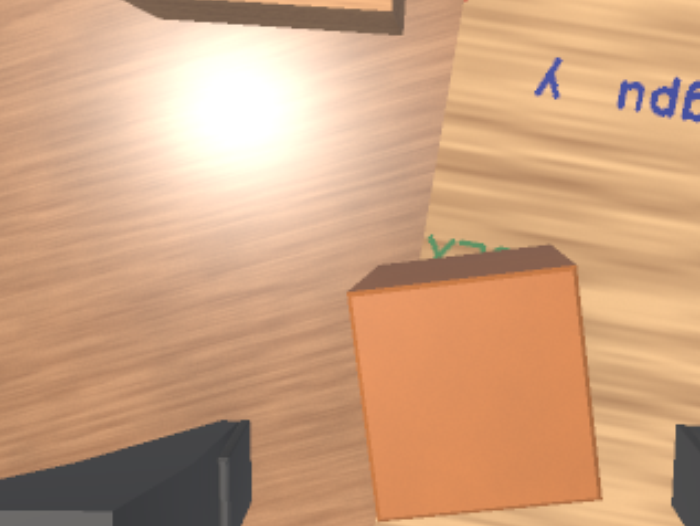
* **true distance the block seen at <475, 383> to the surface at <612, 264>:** 9.1 cm
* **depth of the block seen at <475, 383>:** 21.8 cm
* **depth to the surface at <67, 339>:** 31.4 cm
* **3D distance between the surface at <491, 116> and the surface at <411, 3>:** 4.3 cm
